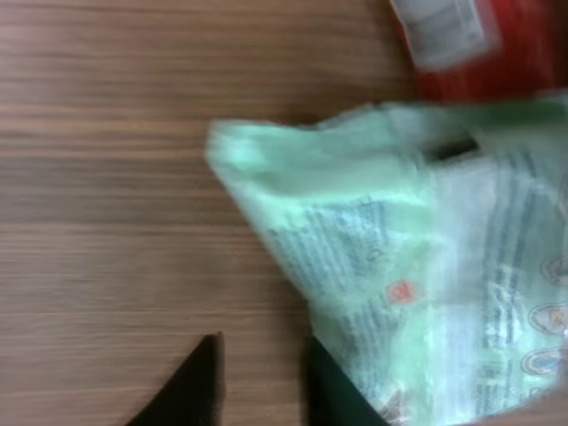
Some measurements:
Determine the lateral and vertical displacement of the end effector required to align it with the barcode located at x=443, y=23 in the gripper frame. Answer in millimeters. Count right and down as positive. (+41, -74)
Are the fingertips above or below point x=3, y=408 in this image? above
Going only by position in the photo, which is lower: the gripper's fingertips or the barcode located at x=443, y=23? the gripper's fingertips
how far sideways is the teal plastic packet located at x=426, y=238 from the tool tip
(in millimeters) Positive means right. +38
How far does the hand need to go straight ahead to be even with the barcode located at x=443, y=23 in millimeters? 24
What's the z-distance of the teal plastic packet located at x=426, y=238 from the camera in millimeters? 87
